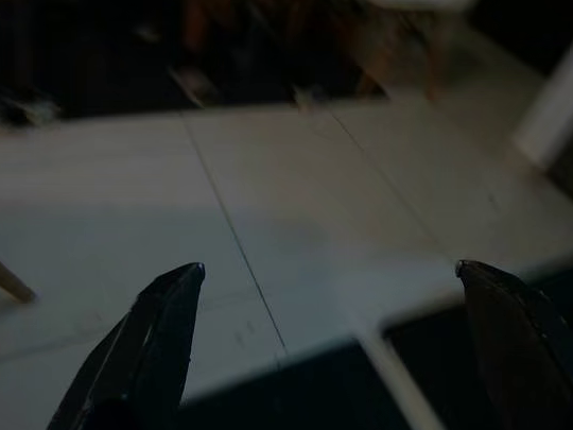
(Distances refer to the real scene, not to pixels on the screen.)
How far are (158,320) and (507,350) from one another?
0.067 m

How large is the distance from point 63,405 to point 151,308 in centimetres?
2.2

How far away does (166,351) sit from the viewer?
3.27 inches

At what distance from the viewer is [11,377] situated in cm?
81.6

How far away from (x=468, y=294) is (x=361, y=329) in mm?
876

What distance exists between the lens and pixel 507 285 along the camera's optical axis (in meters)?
0.095

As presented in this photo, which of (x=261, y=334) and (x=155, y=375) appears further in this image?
(x=261, y=334)

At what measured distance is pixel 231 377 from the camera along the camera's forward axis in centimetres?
83.3

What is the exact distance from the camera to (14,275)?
876 millimetres

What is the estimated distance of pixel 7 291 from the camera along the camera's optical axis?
0.877m

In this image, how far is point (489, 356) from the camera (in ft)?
0.288

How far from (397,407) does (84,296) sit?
674mm

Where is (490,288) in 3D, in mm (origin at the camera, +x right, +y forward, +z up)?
(45, 93, -16)

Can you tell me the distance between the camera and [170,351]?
0.278 feet

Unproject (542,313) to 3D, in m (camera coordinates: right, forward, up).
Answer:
(0.051, 0.084, -0.019)

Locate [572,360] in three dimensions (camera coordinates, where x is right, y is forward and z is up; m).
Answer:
(0.048, 0.071, -0.025)

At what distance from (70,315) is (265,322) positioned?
1.300ft

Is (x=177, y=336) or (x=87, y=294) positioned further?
(x=87, y=294)

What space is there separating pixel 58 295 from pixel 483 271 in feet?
3.197

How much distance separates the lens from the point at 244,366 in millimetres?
854
